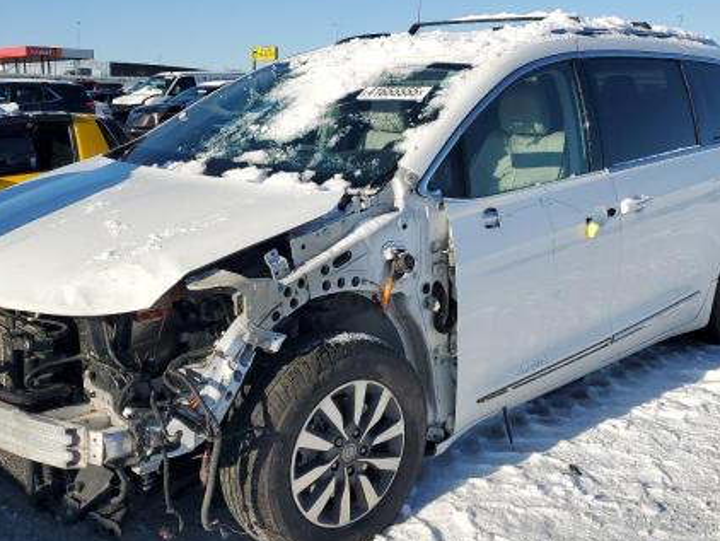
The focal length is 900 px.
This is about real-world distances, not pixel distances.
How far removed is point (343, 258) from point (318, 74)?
61.8 inches

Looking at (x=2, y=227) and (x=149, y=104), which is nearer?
(x=2, y=227)

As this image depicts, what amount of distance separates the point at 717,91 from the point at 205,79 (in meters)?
22.6

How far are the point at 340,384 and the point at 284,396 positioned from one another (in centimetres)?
23

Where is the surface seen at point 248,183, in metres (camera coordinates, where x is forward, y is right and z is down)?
(3.70, -0.46, -0.36)

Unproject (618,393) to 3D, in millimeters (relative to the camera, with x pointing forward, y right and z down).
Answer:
(4841, 1388, 659)

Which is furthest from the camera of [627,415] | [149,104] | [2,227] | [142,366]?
[149,104]

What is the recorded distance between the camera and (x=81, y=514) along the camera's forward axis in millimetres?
2988

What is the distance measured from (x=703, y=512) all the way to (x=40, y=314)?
262 centimetres

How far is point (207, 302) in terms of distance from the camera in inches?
123

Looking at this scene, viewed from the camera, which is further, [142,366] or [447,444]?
[447,444]

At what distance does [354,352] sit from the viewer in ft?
10.3

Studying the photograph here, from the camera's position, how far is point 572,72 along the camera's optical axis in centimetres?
424

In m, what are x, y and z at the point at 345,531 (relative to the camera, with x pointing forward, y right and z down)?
(3.27, -0.05, 0.94)

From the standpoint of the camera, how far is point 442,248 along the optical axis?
11.5 ft

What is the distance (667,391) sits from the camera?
487 cm

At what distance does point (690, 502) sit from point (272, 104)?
101 inches

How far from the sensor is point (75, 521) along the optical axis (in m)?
3.01

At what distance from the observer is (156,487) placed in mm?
3004

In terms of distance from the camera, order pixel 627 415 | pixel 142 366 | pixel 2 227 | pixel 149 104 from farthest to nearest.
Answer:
pixel 149 104 → pixel 627 415 → pixel 2 227 → pixel 142 366

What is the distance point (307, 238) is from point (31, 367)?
1027mm

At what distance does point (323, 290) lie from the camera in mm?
3130
